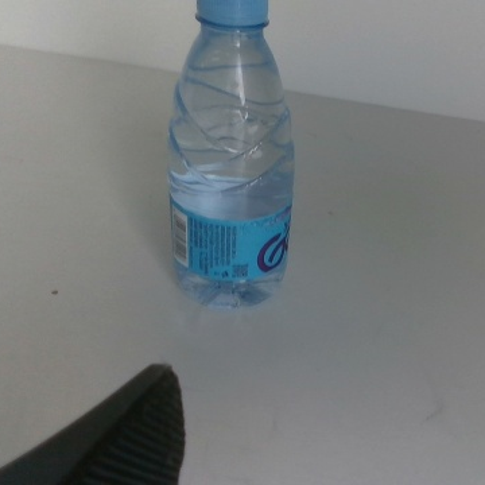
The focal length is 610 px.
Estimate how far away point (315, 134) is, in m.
0.572
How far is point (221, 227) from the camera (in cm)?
31.4
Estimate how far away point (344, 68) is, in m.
0.619
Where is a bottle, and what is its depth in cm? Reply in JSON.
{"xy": [228, 132], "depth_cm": 29.1}
